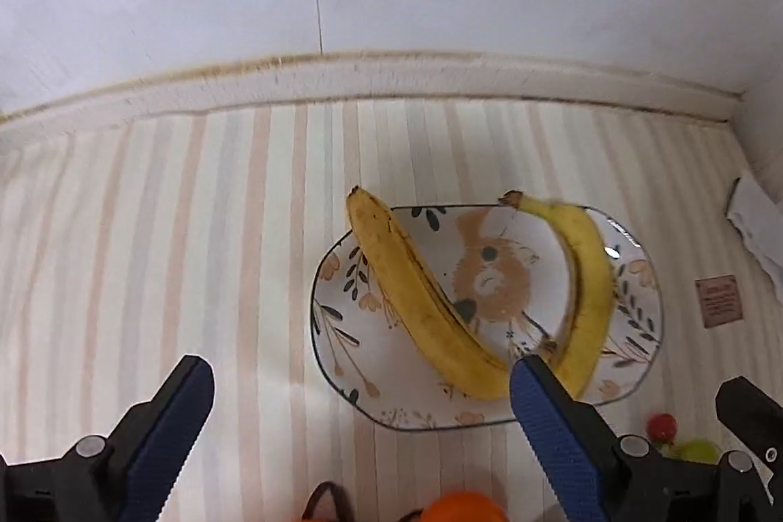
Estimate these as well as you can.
Estimate the width of the yellow banana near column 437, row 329: is it below 5 centimeters? True or false? True
Camera directions only: what left/right, up/down and forward/back move takes the yellow banana near column 437, row 329 to the painted plate near column 498, row 262? 5.8 centimeters right, 4.0 centimeters up, 5.5 centimeters forward
